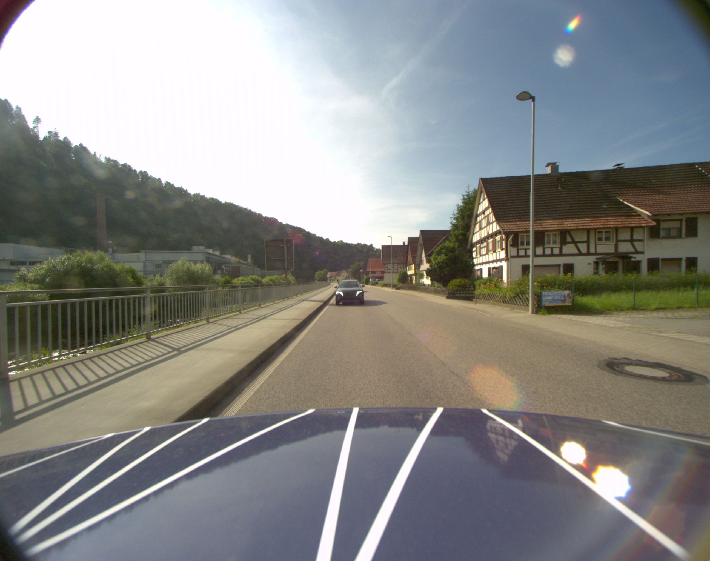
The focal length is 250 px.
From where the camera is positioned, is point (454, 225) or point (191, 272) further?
point (191, 272)

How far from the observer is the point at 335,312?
13.5 meters

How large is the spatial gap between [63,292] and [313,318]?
37.3 m

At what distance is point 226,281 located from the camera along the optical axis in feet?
258

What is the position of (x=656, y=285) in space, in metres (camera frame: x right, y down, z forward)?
(14.91, 0.11, 12.37)

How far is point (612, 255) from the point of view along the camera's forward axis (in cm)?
1714

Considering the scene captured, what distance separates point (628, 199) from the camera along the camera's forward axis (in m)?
18.5

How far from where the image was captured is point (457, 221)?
95.0ft

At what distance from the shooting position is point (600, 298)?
11893 mm

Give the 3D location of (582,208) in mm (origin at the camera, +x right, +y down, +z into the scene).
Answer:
(16864, -5607, 18577)

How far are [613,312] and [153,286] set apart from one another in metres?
61.9

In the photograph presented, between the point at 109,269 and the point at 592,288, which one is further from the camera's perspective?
the point at 109,269

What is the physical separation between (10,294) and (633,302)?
47496 millimetres

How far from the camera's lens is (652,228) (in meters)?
16.2

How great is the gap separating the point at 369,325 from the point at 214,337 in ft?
16.8

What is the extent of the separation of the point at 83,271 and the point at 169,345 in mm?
40666

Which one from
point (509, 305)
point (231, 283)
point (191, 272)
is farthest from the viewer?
point (231, 283)

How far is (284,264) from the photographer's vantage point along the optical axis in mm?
19712

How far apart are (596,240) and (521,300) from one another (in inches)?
501

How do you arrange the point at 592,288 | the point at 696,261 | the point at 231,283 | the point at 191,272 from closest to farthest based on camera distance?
the point at 592,288 < the point at 696,261 < the point at 191,272 < the point at 231,283

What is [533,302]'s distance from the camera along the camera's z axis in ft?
30.0

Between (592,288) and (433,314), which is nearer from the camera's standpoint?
(433,314)

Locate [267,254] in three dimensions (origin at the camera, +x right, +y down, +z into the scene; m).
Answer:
(-7.00, -2.31, 19.61)
